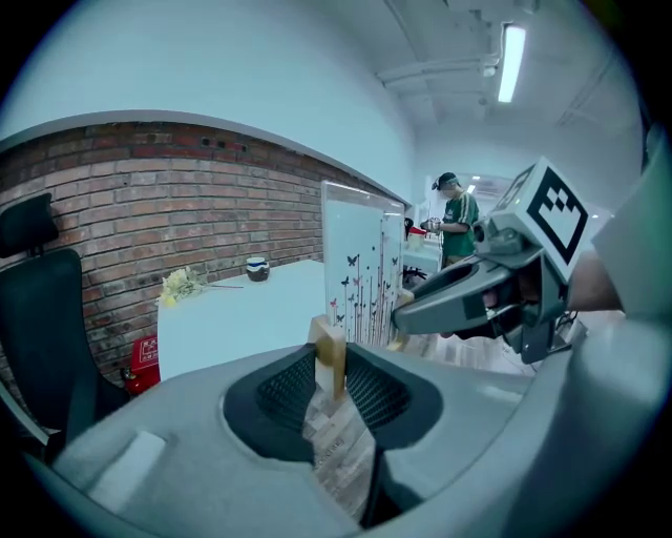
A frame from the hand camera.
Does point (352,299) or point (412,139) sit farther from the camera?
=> point (412,139)
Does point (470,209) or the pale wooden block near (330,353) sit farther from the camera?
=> point (470,209)
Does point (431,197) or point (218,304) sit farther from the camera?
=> point (431,197)
